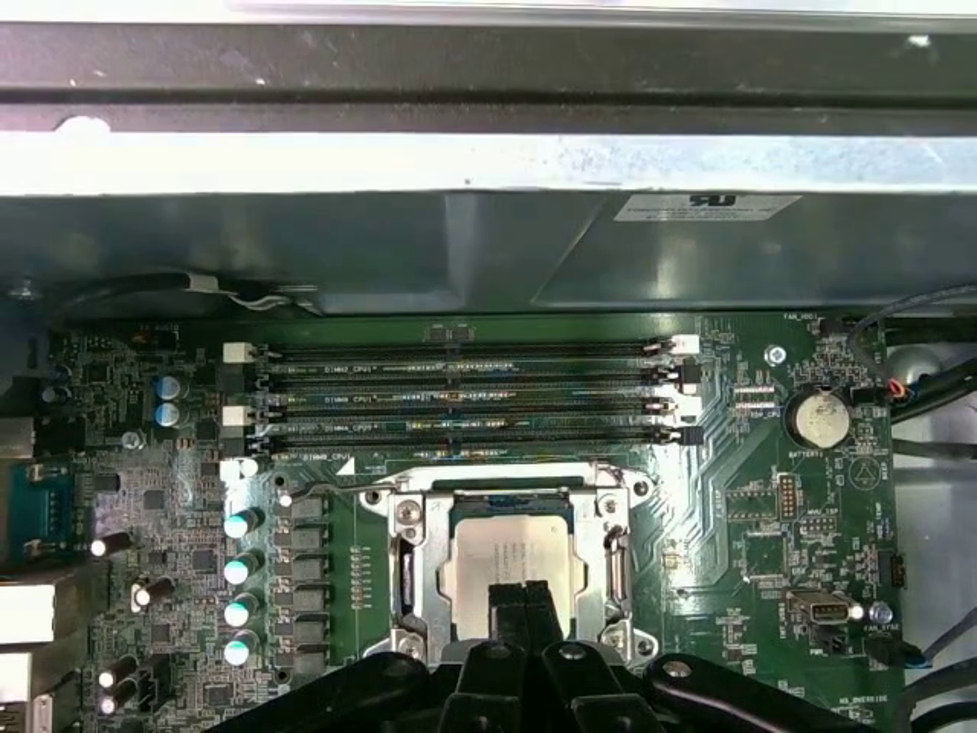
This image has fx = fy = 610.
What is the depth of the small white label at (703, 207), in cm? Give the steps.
True size ~ 3.0 cm
Edge pixels: (622, 207), (783, 207)
Apparent size = 783 - 622 = 161 px
Depth = focal length * true size / apparent size = 610 * 3.0 / 161 = 11.4 cm
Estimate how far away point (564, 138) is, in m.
0.067
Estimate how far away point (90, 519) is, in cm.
20.5
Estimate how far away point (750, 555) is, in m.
0.217
